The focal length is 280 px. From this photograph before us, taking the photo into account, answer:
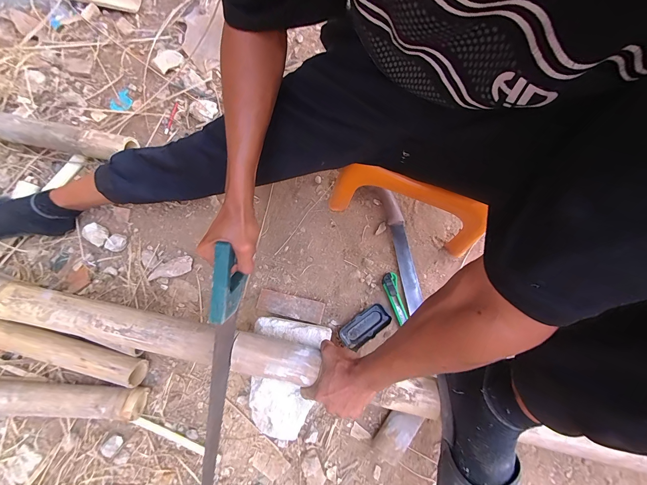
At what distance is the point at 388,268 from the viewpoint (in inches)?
24.42

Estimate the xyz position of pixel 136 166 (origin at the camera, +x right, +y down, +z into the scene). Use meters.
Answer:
(-0.345, -0.140, 0.515)

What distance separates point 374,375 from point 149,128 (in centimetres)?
77.3

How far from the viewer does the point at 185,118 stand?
0.721 metres

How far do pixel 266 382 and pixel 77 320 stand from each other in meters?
0.323

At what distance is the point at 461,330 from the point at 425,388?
252 millimetres

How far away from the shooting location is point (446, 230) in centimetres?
64.3

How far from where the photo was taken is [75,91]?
72.9 cm

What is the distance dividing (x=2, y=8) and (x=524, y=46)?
1236 mm

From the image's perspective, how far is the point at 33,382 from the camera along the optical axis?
0.530 meters

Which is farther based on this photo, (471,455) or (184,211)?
(184,211)

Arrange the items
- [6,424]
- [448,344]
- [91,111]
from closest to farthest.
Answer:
[448,344] < [6,424] < [91,111]

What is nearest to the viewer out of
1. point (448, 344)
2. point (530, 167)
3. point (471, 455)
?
point (530, 167)

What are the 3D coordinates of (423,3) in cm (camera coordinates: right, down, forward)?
(7.1, -16.9, 19.7)

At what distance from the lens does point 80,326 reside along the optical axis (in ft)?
1.469

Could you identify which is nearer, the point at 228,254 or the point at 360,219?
the point at 228,254

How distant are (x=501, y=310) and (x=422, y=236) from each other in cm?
44.7

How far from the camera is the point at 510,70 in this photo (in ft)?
0.600

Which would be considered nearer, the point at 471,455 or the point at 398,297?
the point at 471,455

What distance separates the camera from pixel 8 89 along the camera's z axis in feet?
2.303

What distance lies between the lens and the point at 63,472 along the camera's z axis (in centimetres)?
52.8

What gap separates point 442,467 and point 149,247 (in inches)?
26.95

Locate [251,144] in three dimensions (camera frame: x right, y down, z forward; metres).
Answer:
(-0.092, -0.125, 0.355)
